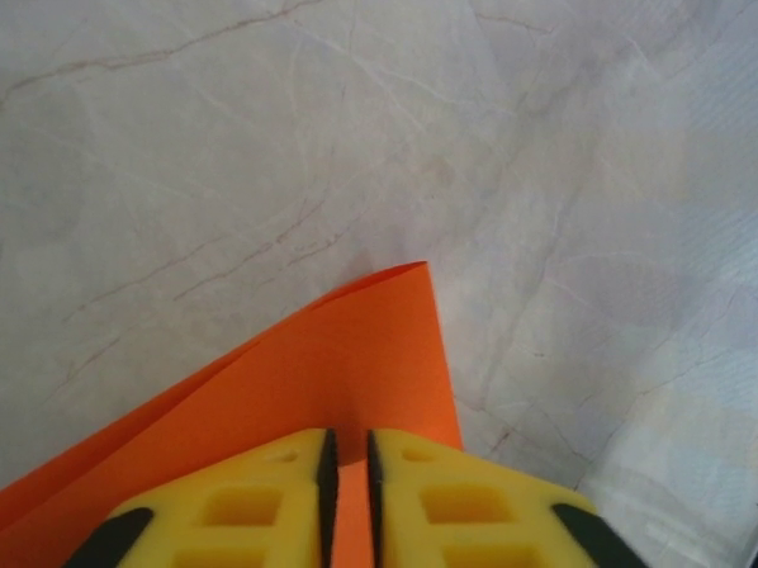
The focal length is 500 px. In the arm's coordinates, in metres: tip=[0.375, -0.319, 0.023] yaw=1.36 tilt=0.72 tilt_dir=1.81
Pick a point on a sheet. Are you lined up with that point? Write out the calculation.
Sheet: at (341, 365)
Spot straight below the gripper: (345, 450)
Error right in the picture ~ -0.001 m
Error up in the picture ~ 0.017 m
Picture right, in the arm's axes = (cos(yaw), sin(yaw)) = (cos(1.36), sin(1.36)) = (0.209, 0.978)
Picture up, in the arm's axes = (-sin(yaw), cos(yaw)) = (-0.978, 0.209)
Move = error right * picture right + error up * picture up = -0.001 * (0.209, 0.978) + 0.017 * (-0.978, 0.209) = (-0.017, 0.003) m
Goal = tip + move = (0.375, -0.319) + (-0.017, 0.003) = (0.358, -0.316) m
Distance to move = sqrt((-0.017)**2 + 0.003**2) = 0.017 m
Lined up (within 0.02 m)? 0.017 < 0.02, so yes
